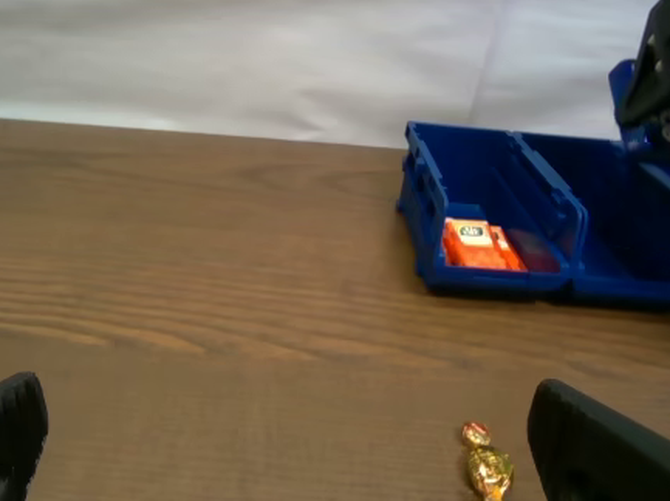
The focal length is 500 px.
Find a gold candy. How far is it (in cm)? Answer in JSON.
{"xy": [489, 463], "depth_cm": 25.2}
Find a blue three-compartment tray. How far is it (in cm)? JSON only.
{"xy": [633, 231], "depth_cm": 42.3}
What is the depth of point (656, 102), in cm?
32.0
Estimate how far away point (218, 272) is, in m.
0.393
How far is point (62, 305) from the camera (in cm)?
35.1
